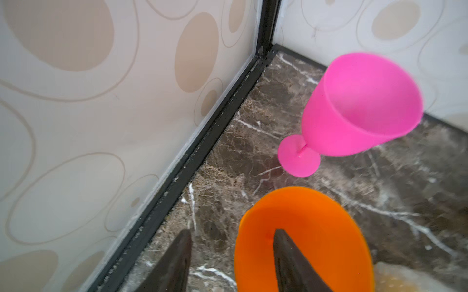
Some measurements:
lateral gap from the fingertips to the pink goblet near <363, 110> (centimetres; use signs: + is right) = +14.5
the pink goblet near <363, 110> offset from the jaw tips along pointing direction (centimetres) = 11.5
